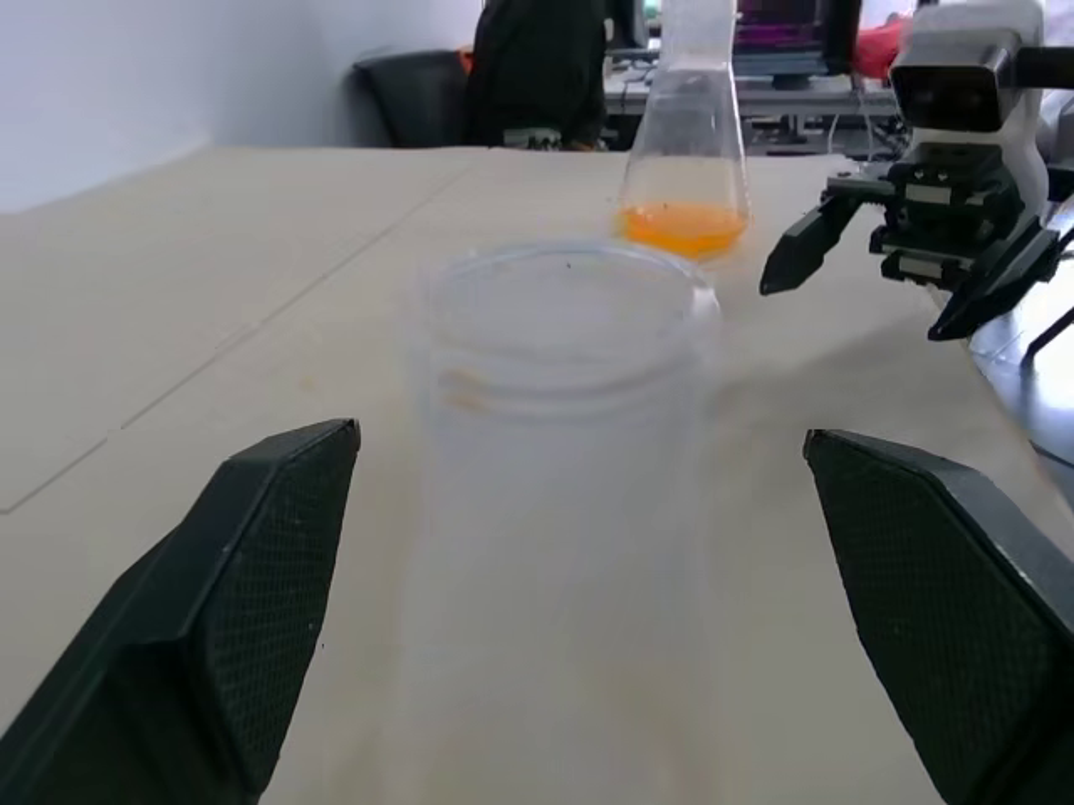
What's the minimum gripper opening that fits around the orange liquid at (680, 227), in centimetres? 3.4 cm
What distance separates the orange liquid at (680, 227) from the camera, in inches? 17.0 in
